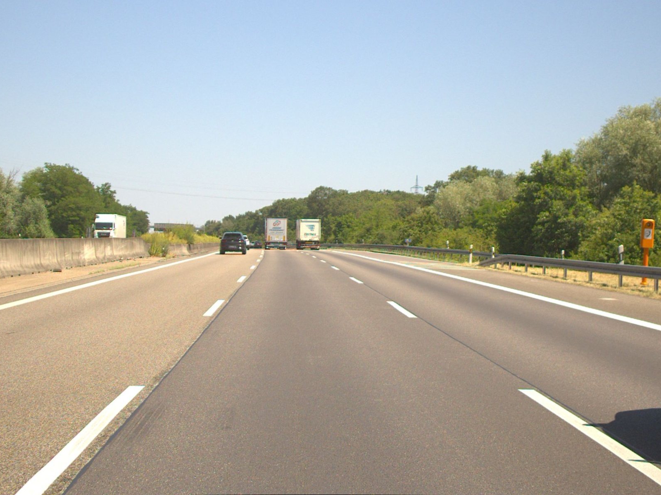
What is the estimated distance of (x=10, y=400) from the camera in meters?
12.1

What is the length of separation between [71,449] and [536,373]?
6965mm

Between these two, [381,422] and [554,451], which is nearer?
[554,451]

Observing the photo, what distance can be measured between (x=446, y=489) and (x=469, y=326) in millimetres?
14241

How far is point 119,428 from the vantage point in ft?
34.7

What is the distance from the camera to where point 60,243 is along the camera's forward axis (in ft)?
165

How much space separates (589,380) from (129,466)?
7050 mm

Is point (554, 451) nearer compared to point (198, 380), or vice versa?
point (554, 451)

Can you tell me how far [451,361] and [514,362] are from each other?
0.75 meters

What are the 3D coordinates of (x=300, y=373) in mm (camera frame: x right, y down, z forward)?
(-318, 1312, 14841)

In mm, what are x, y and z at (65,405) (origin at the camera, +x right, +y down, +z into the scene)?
(-2212, 1317, 11800)

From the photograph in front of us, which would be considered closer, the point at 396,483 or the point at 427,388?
the point at 396,483

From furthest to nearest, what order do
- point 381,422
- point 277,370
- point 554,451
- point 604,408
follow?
1. point 277,370
2. point 604,408
3. point 381,422
4. point 554,451

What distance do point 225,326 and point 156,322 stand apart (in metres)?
1.33

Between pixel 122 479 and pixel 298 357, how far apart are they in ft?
27.3

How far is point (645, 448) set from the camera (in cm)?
1001

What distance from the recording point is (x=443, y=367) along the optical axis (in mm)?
15782

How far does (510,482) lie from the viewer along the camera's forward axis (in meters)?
8.64

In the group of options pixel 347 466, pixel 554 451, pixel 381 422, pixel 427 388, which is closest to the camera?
pixel 347 466

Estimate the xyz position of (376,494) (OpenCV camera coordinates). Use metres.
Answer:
(0.26, 1.42, 8.19)

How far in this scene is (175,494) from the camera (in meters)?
7.93

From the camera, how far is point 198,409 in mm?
11746

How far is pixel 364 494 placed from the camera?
816 cm
